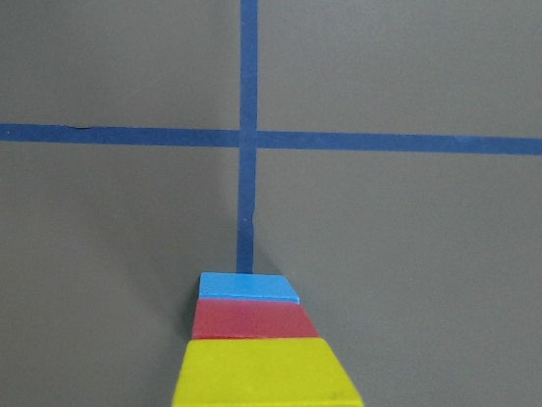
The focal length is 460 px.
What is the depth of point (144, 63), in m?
0.26
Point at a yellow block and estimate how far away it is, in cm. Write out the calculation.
Pixel: (274, 383)
Endpoints: (178, 383), (352, 383)
Span in pixels = 352 − 178 = 174 px
True span ≈ 5.1 cm
Distance = focal length × true span / span in pixels = 460 × 5.1 / 174 = 13.5 cm
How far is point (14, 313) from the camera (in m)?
0.27
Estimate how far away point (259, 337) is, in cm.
17.3
